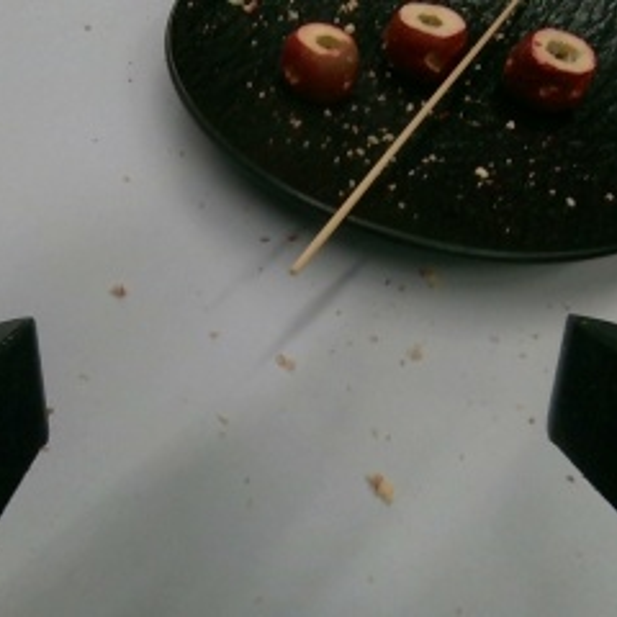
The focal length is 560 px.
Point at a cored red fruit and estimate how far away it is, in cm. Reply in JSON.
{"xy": [320, 57], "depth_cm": 19.7}
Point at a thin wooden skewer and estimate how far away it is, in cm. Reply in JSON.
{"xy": [332, 224], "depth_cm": 15.3}
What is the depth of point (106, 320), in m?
0.163
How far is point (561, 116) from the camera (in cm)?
21.4
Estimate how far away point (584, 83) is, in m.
0.203
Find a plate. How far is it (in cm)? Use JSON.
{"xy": [512, 183], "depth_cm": 19.0}
